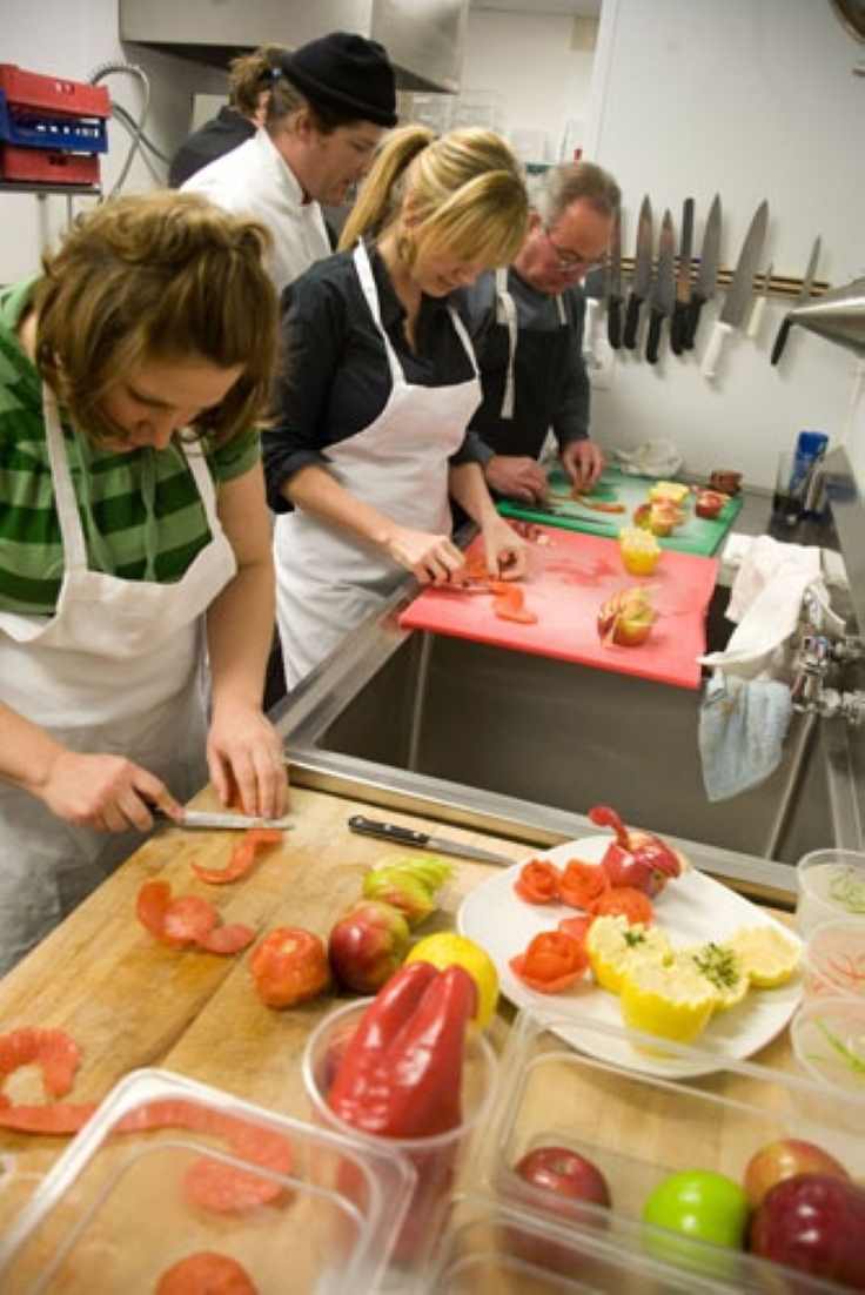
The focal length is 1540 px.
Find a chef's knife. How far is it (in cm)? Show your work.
Location: (738, 290)
Endpoints: (708, 377), (768, 203)
Apparent size = sqrt((768 - 708)**2 + (377 - 203)**2) = 184 px
True size ~ 32.7 cm
Distance = focal length * true size / apparent size = 1540 * 32.7 / 184 = 273.7 cm
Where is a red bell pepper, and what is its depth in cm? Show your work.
Location: (408, 1055)
Endpoints: (374, 1132), (447, 967)
Apparent size = sqrt((447 - 374)**2 + (1132 - 967)**2) = 180 px
True size ~ 11.2 cm
Distance = focal length * true size / apparent size = 1540 * 11.2 / 180 = 95.8 cm
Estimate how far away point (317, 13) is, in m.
2.876
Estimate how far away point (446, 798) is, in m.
1.415
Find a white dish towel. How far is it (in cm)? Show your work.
Location: (771, 606)
Endpoints: (735, 673), (803, 545)
Apparent size = sqrt((803 - 735)**2 + (673 - 545)**2) = 145 px
True size ~ 17.7 cm
Distance = focal length * true size / apparent size = 1540 * 17.7 / 145 = 188.0 cm
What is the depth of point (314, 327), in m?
1.848
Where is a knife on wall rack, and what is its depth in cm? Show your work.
Location: (638, 276)
Endpoints: (630, 350), (648, 194)
Apparent size = sqrt((648 - 630)**2 + (350 - 194)**2) = 157 px
True size ~ 28.3 cm
Distance = focal length * true size / apparent size = 1540 * 28.3 / 157 = 277.6 cm
